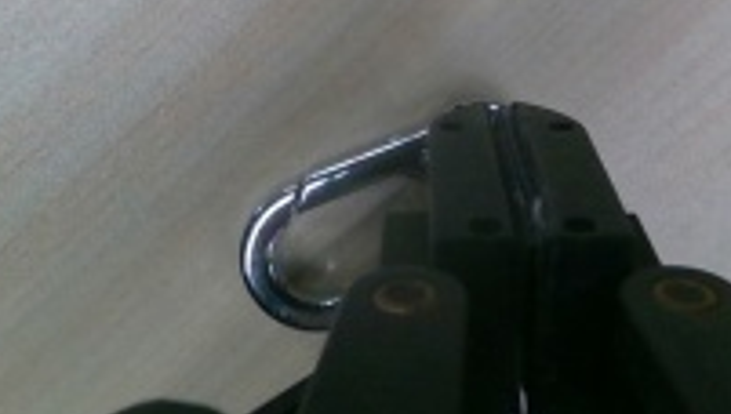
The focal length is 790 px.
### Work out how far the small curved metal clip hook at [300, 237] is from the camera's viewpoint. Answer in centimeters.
12.6

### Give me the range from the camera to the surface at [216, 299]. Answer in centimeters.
12.8

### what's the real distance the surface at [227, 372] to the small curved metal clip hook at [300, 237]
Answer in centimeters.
2.6

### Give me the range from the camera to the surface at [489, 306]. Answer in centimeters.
8.1

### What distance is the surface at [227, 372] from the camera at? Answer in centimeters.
13.3

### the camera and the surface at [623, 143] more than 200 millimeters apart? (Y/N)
N.

